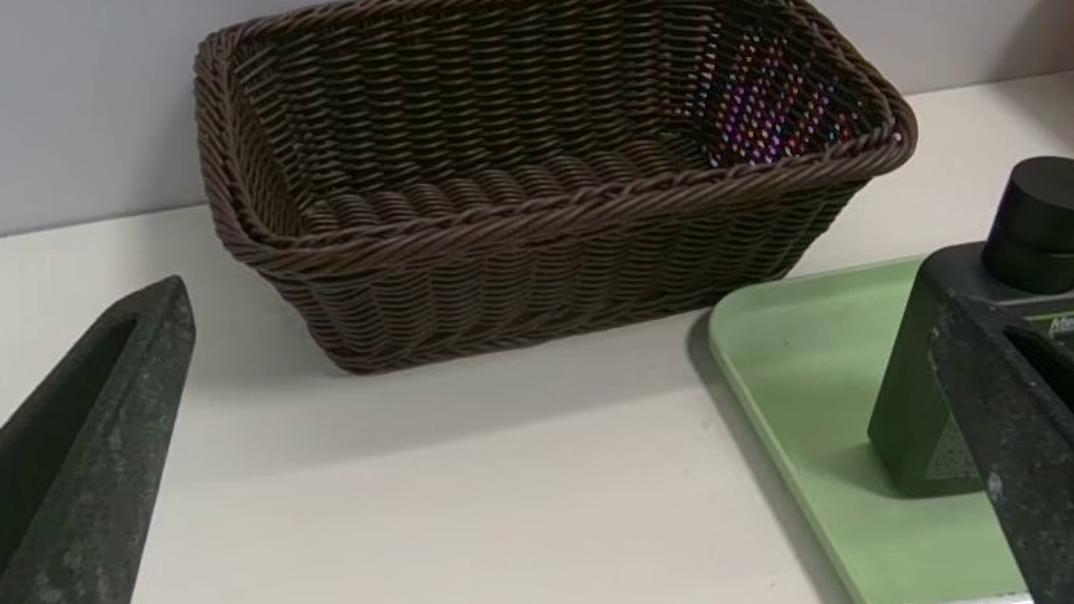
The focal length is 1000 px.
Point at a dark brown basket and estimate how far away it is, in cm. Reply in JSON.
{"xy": [534, 156], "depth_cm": 56.6}
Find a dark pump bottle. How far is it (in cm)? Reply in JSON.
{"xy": [1042, 272], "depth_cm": 32.1}
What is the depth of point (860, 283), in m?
0.479
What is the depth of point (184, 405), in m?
0.451
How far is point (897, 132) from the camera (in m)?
0.412
